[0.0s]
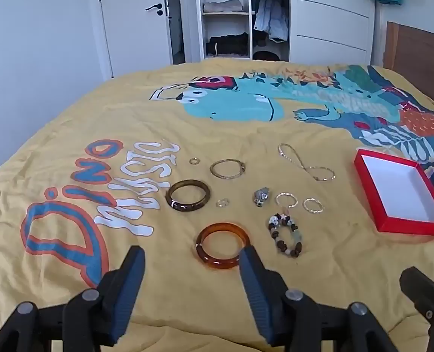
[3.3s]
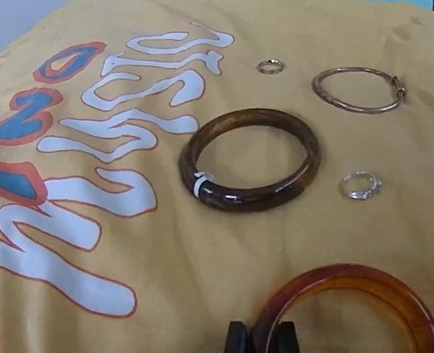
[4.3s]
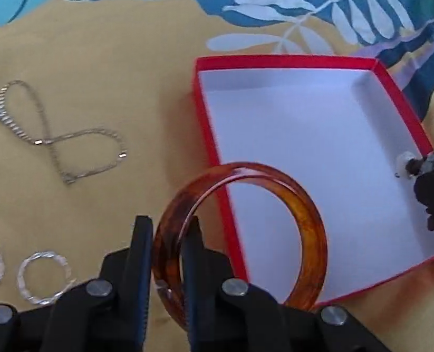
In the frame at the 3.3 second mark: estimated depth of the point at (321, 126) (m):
0.19
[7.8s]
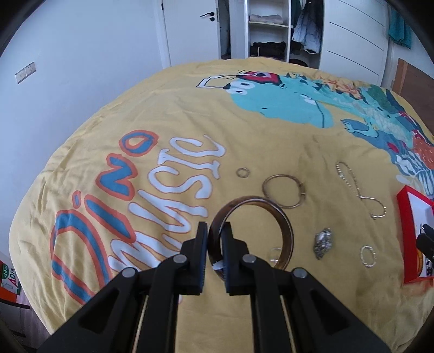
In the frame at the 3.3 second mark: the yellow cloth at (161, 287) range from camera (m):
0.13
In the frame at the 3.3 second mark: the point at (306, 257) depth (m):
0.13
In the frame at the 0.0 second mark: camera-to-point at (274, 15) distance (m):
1.37
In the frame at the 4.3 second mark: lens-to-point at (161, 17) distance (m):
0.33
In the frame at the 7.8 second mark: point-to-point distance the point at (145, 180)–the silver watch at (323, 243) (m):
0.28
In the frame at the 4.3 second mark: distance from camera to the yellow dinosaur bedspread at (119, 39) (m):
0.31
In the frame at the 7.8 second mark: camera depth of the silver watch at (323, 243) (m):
0.18
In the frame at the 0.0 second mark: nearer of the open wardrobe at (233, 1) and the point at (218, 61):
point at (218, 61)
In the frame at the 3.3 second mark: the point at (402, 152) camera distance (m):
0.16
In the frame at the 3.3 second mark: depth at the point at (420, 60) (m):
0.23
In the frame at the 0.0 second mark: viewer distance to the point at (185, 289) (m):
0.26
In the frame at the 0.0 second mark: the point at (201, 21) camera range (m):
1.38
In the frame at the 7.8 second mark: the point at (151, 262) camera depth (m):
0.17
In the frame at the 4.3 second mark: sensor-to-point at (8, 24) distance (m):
0.30
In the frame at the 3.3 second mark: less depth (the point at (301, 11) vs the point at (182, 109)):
point at (182, 109)
